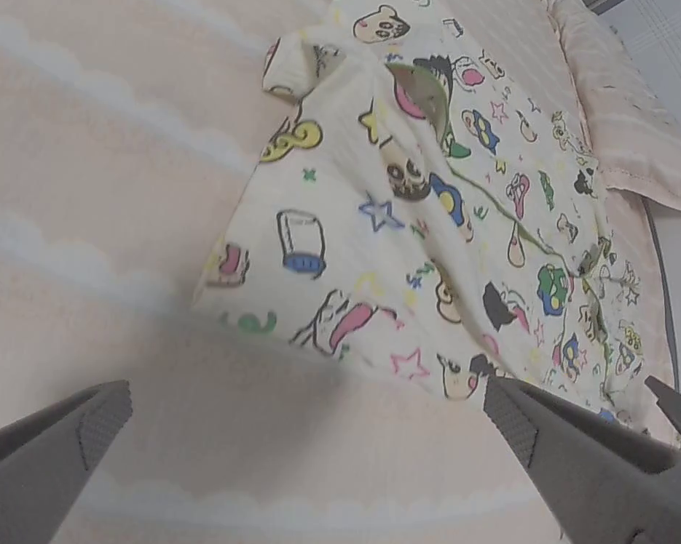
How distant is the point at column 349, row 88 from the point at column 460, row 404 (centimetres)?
20.1 cm.
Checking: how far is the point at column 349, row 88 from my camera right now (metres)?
0.195 m.
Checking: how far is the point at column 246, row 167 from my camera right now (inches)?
6.7 in.
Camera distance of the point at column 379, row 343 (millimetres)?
191 mm.
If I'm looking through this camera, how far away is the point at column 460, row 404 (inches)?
9.1 in.
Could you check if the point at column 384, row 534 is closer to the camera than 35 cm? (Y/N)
Y.
